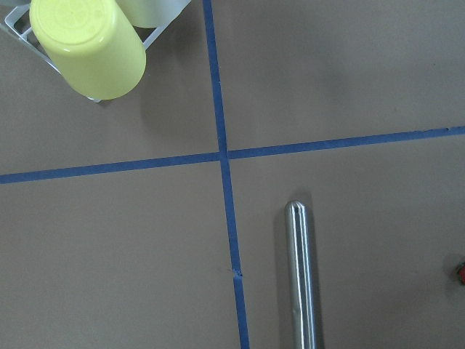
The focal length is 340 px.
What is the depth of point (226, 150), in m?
0.383
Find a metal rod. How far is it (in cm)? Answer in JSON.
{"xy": [296, 211], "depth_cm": 37.1}
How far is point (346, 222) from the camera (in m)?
0.388
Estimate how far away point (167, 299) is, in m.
0.378
